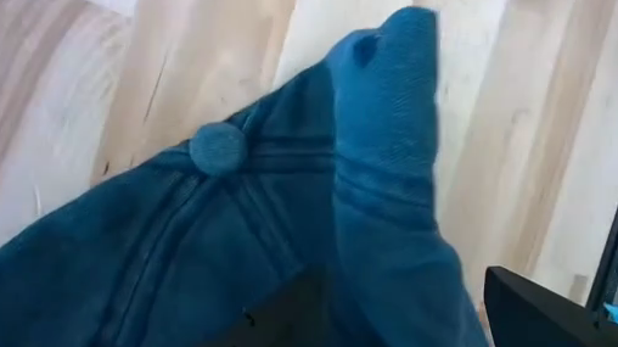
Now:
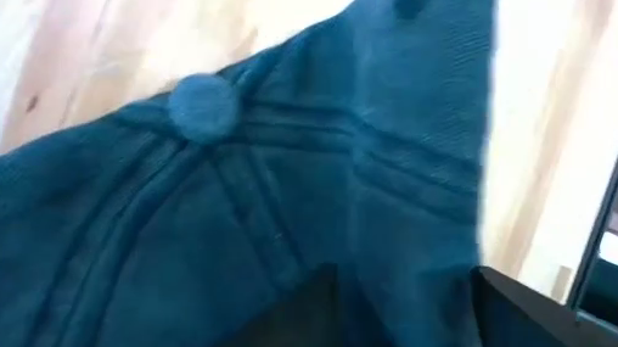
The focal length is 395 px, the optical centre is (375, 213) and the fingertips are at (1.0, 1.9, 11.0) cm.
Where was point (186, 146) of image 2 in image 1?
[206, 179]
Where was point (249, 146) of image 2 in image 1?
[257, 174]
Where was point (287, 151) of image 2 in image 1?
[289, 175]
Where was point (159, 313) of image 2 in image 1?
[193, 309]
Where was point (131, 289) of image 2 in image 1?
[171, 291]
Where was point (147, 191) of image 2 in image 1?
[179, 216]
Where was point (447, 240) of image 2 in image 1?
[408, 244]
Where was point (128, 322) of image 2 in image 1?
[169, 316]
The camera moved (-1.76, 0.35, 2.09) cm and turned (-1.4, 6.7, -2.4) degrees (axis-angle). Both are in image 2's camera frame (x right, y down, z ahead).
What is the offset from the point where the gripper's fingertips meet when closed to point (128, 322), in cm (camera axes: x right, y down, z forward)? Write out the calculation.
Same point in image 1: (169, 316)
Lens distortion: too large to triangulate
Depth by eye: about 9.3 cm
Right of the camera = (x - centre x) * depth / focal length = (128 - 375) * 9.3 / 395 = -5.8 cm
Down from the camera = (y - centre y) * depth / focal length = (322 - 213) * 9.3 / 395 = 2.6 cm
Offset = (right, down, depth) - fingertips = (-5.8, 2.6, 9.3) - (1.0, 1.9, 11.0) = (-6.8, 0.7, -1.7) cm
If I closed now, would that point be between the fingertips? no
